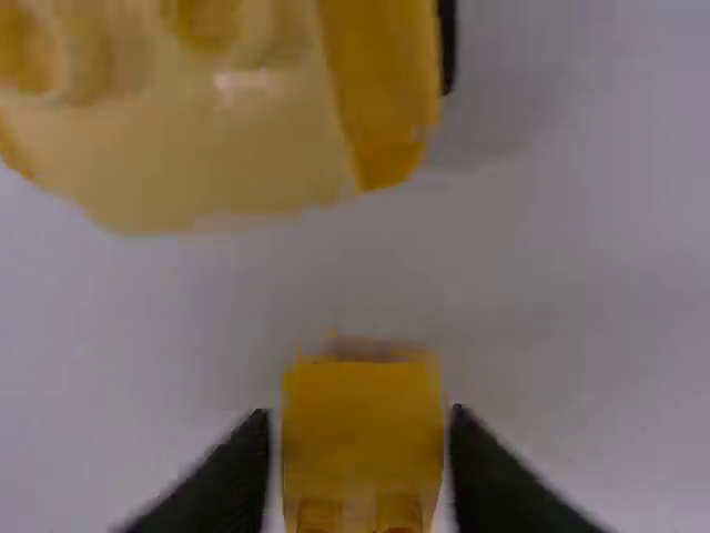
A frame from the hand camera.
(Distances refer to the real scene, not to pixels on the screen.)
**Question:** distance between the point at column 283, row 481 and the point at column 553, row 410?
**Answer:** 67 millimeters

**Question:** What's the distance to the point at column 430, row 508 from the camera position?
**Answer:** 83 millimeters

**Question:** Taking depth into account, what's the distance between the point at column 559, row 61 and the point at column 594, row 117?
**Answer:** 12 millimeters

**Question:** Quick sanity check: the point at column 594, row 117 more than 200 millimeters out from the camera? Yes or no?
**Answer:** no

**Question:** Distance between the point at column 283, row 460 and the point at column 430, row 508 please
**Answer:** 30 millimeters

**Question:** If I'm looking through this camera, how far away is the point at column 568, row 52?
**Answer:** 71 millimeters

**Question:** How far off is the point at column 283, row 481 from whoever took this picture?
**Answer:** 83 millimeters

